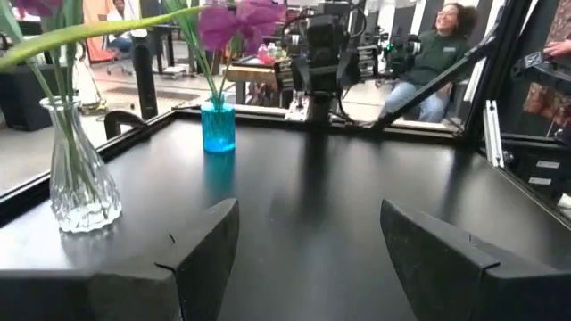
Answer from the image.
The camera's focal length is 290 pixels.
<question>how wide is the blue vase near column 217, row 111, more than 0.03 m?
A. Yes
B. No</question>
<answer>A</answer>
<question>How long is the blue vase near column 217, row 111 at its longest point?
A. 0.15 m
B. 0.10 m
C. 0.24 m
D. 0.37 m</question>
<answer>B</answer>
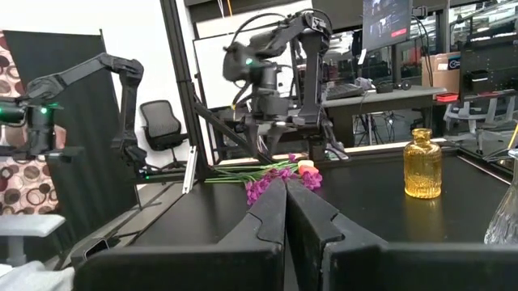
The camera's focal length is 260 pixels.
<question>How long is the yellow vase near column 423, row 153 at its longest point?
A. 0.29 m
B. 0.14 m
C. 0.06 m
D. 0.03 m</question>
<answer>B</answer>
